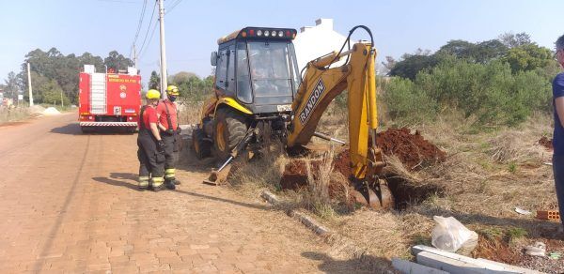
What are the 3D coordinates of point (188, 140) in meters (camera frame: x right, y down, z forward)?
(-2.49, 0.09, 12.29)

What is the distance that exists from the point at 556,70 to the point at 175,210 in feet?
72.9

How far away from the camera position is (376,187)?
619cm

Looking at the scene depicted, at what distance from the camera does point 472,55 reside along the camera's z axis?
123ft

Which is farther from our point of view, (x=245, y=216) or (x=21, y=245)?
(x=245, y=216)

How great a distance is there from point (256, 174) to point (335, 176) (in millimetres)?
1917

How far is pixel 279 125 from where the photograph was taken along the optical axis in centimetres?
905

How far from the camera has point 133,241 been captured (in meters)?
5.25

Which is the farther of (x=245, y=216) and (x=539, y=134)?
(x=539, y=134)

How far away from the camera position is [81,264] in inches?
179

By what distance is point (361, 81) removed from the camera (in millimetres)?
5691

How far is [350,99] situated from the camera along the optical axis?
19.5ft

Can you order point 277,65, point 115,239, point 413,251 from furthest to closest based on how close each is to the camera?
point 277,65 → point 115,239 → point 413,251

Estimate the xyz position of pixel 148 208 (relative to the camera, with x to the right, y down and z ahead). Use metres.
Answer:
(-1.95, 1.06, 6.79)

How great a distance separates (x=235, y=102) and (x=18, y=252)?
4.90m

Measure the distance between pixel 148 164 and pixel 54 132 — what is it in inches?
579

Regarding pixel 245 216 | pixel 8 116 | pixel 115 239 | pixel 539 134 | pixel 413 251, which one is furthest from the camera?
pixel 8 116

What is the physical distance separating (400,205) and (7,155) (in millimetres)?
11044

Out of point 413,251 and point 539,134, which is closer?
point 413,251

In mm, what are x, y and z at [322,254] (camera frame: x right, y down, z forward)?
(427, 1232, 4828)

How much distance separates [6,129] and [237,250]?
22169 millimetres

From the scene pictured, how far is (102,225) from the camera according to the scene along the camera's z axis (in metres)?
5.86

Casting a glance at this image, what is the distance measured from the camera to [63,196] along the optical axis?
24.7 ft
